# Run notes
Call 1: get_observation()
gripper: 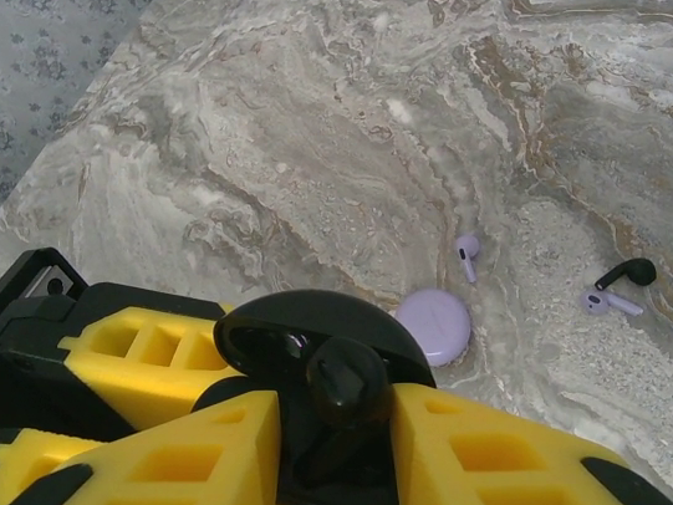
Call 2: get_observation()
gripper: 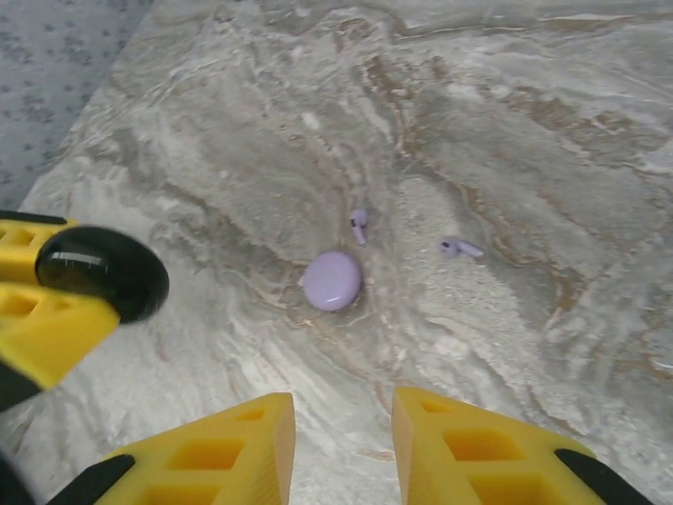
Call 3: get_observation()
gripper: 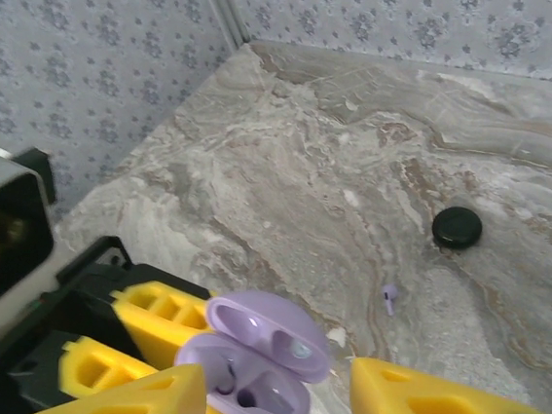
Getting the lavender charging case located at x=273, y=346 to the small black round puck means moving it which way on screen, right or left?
right
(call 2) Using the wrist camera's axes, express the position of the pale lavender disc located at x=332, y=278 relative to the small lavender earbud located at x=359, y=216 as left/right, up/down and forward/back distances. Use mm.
22 mm to the left, then 52 mm down, then 24 mm back
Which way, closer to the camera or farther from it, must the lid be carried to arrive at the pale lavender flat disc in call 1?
farther
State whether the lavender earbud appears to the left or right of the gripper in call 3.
right
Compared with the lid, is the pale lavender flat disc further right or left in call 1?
right
